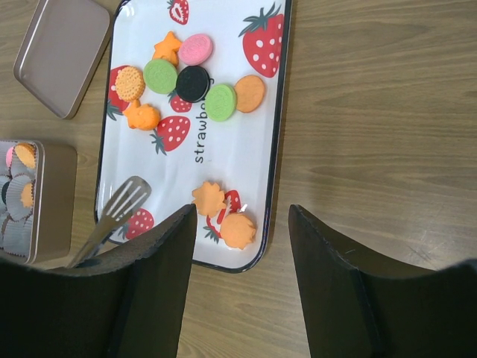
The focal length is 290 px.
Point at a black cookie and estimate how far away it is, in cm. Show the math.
Location: (192, 85)
Edge pixels: (193, 66), (193, 102)
Size in the image = 102 - 66 = 36 px
Real size ~ 4.5 cm
Distance from the camera = focal length * real size / size in the image = 290 * 4.5 / 36 = 36.2 cm
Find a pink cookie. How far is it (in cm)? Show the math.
Location: (196, 48)
Edge pixels: (179, 58), (211, 42)
Size in the image = sqrt((211 - 179)**2 + (58 - 42)**2) = 36 px
Real size ~ 4.6 cm
Distance from the camera = focal length * real size / size in the image = 290 * 4.6 / 36 = 37.1 cm
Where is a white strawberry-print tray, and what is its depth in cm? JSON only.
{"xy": [192, 149], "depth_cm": 36.8}
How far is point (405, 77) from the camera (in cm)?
27.8
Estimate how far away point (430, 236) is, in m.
0.27
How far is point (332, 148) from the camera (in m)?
0.30
